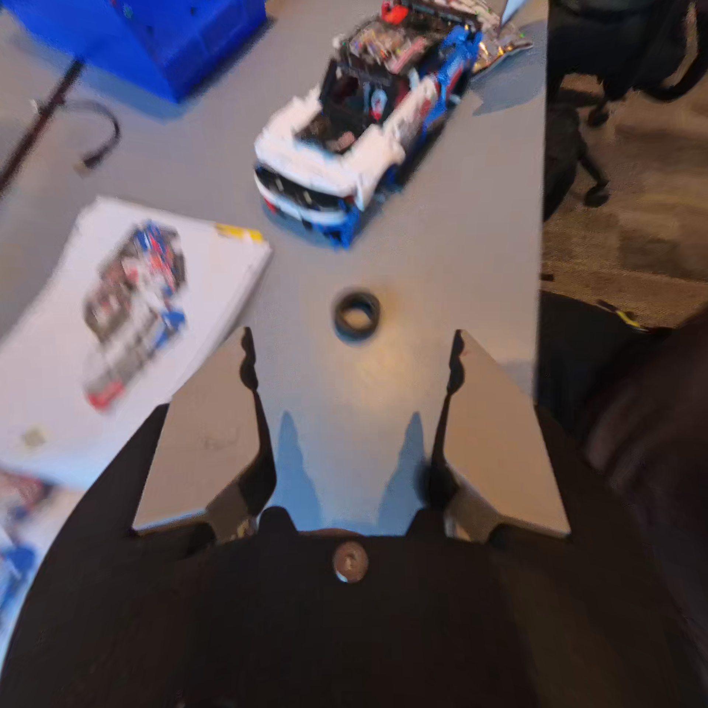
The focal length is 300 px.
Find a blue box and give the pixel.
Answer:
[153,42]

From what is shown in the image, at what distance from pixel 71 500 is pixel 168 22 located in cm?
59.0

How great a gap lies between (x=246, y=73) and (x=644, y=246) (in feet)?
4.42

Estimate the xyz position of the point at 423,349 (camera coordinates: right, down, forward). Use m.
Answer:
(0.062, -0.004, 0.266)

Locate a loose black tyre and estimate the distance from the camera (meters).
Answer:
[357,315], 0.278 meters

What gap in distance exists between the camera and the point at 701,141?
1169 mm

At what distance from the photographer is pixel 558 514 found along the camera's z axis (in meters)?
0.06

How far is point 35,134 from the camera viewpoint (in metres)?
0.36

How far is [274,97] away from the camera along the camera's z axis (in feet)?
1.18

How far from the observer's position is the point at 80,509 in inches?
2.40

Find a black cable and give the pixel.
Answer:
(116, 133)

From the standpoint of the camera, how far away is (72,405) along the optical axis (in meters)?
0.25

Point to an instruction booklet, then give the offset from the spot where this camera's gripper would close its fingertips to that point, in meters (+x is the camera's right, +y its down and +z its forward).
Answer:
(126, 306), offset (-0.216, -0.030, 0.130)

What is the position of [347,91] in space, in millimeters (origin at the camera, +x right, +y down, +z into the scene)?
(-6, -265, 300)

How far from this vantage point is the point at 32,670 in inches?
1.65

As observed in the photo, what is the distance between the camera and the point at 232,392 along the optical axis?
0.298 feet

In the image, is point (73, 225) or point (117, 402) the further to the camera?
point (73, 225)

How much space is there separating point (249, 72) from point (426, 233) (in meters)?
0.32

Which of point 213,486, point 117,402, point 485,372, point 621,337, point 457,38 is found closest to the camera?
point 213,486

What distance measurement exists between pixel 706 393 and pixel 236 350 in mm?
353

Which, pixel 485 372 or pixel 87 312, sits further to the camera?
pixel 87 312

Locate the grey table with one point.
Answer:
(214, 153)
